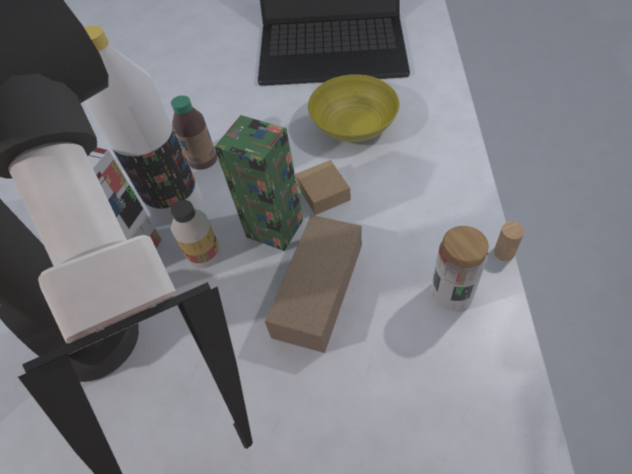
Need to know the nearer one: the bowl at [354, 107] or the cylinder at [509, 241].
the cylinder
how far the box at [315, 284] from the point at [96, 239]
A rough figure will do.
around 371 millimetres
From this vantage point, how far off is the bottle at [193, 134]? A rough figure will do.
around 821 millimetres
Guess how far the box at [315, 284] is from the lens. A rough figure will do.
around 670 millimetres
